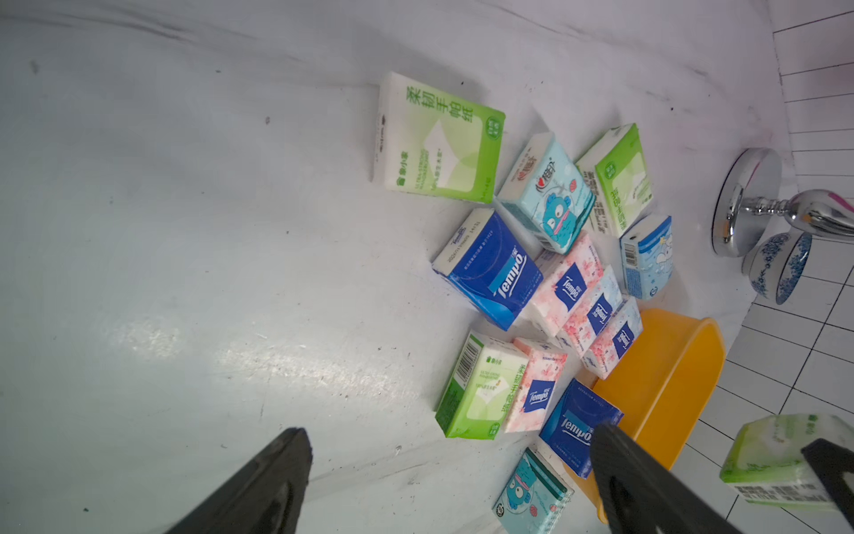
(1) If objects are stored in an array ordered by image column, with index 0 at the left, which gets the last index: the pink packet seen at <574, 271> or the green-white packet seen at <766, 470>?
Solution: the green-white packet
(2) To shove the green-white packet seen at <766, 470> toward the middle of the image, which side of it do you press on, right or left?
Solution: right
